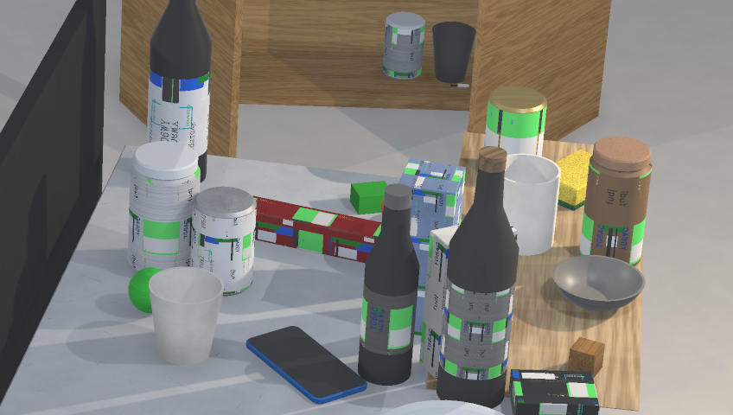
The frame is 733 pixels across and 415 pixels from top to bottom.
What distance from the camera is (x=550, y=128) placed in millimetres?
5233

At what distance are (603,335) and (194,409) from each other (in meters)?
0.508

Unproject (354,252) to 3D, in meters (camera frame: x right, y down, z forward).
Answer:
(-0.014, 0.053, 3.465)

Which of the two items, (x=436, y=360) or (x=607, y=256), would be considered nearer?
(x=436, y=360)

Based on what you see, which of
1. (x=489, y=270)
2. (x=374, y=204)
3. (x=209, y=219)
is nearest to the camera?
(x=489, y=270)

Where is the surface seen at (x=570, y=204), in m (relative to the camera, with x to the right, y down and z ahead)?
(0.255, -0.004, 3.620)

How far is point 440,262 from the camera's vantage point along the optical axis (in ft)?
10.436

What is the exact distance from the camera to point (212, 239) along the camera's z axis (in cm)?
333.8

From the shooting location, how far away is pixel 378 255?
10.374 feet

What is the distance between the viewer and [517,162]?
3.535 m

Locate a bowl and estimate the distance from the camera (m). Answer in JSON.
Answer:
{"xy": [597, 282], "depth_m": 3.448}

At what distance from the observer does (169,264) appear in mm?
3390

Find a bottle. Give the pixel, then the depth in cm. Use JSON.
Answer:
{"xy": [480, 294], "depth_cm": 311.6}

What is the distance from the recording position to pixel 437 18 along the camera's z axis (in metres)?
5.486

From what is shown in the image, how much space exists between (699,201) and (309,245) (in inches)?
68.95

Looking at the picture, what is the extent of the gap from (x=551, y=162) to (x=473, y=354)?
0.440 m

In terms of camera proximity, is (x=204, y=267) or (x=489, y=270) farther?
(x=204, y=267)

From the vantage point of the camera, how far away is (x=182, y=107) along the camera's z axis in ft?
11.664

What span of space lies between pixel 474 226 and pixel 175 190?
0.420 meters
